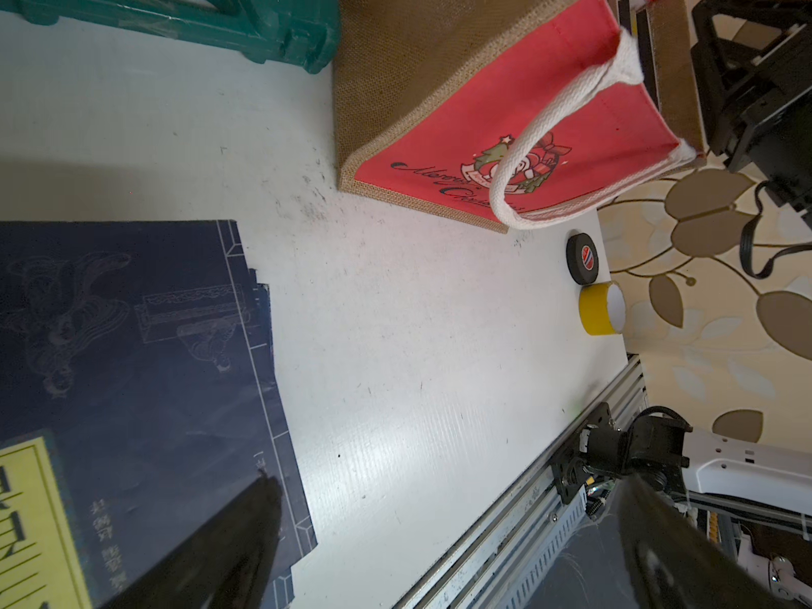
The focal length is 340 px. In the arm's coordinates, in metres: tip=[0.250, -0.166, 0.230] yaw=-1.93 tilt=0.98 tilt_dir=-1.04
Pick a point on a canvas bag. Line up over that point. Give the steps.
Canvas bag: pixel (500, 123)
Going straight down, the gripper lands at: (286, 443)
Gap right in the picture ≈ 0.109 m
Gap up in the picture ≈ 0.213 m
Picture right, in the arm's axes = (cos(yaw), sin(yaw)) = (cos(-1.93), sin(-1.93)) = (-0.352, -0.936)
Picture up, in the arm's axes = (-sin(yaw), cos(yaw)) = (0.936, -0.352)
Move = gap right × picture right + gap up × picture up = 0.109 × (-0.352, -0.936) + 0.213 × (0.936, -0.352) = (0.161, -0.177) m
New position = tip + move = (0.250, -0.166) + (0.161, -0.177) = (0.411, -0.343) m
Distance to move = √(0.161² + (-0.177)²) = 0.239 m
Lined up before moving (within 0.02 m)? 0.239 ≥ 0.02, so no
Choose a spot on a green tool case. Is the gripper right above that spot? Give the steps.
Green tool case: pixel (283, 30)
Going straight down, the gripper lands at: (286, 443)
Gap right in the picture ≈ -0.022 m
Gap up in the picture ≈ 0.280 m
Picture right, in the arm's axes = (cos(yaw), sin(yaw)) = (cos(-1.93), sin(-1.93)) = (-0.352, -0.936)
Picture up, in the arm's axes = (-sin(yaw), cos(yaw)) = (0.936, -0.352)
Move = gap right × picture right + gap up × picture up = -0.022 × (-0.352, -0.936) + 0.280 × (0.936, -0.352) = (0.270, -0.078) m
New position = tip + move = (0.250, -0.166) + (0.270, -0.078) = (0.520, -0.244) m
Distance to move = √(0.270² + (-0.078)²) = 0.281 m
Lined up (within 0.02 m)? 0.281 ≥ 0.02, so no
